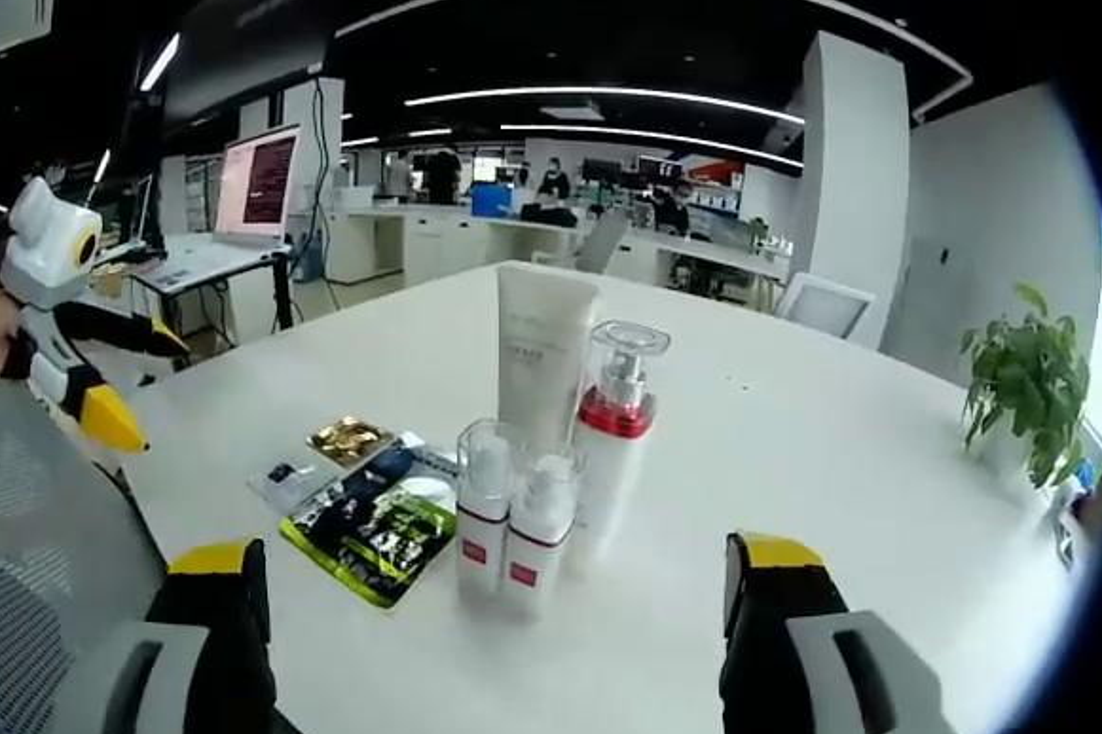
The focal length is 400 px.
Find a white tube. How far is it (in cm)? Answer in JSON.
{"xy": [547, 357], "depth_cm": 21.8}
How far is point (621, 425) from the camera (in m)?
0.195
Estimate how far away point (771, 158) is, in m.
4.153
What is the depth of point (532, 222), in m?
2.664
